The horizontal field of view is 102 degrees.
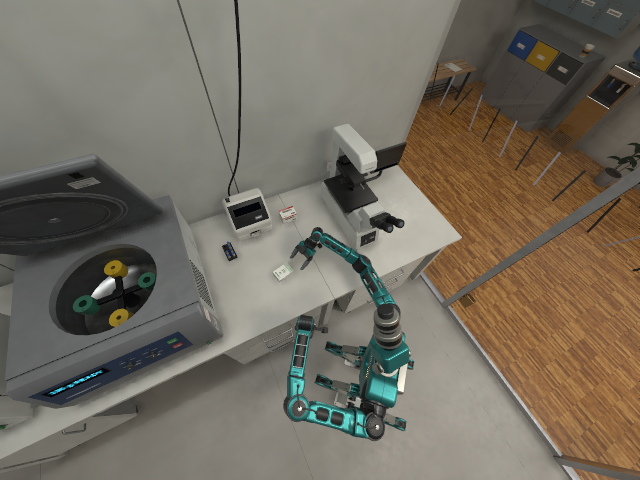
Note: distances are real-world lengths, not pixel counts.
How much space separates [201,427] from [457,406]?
181.6 cm

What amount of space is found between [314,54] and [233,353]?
63.25 inches

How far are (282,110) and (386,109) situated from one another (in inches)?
28.68

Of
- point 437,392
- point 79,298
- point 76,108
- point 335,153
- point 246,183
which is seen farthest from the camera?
point 437,392

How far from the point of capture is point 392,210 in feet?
6.021

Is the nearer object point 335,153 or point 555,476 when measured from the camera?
point 335,153

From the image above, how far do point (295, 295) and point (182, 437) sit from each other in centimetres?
128.8

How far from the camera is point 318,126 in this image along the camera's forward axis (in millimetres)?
1542

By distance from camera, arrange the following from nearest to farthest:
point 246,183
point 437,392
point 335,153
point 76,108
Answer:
point 76,108 → point 335,153 → point 246,183 → point 437,392

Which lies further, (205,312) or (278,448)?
(278,448)

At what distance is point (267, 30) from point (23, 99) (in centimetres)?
88.8

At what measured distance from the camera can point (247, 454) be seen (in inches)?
67.01

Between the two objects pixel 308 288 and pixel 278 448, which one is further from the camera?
pixel 278 448

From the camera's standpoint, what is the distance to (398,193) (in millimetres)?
1922

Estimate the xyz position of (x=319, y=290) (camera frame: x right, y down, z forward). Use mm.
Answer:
(-3, 291, 1500)

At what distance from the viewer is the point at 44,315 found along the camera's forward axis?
103.3cm

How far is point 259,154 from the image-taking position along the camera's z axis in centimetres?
150.7

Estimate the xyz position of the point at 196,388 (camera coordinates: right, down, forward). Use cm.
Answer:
(-89.1, 107.1, 187.8)

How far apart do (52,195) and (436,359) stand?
241.9 centimetres

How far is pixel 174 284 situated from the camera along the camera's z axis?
3.698 ft

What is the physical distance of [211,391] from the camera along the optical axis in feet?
6.145

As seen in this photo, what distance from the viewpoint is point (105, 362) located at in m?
0.999

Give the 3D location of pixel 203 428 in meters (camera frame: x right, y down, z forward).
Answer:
(-0.788, 1.275, 1.760)
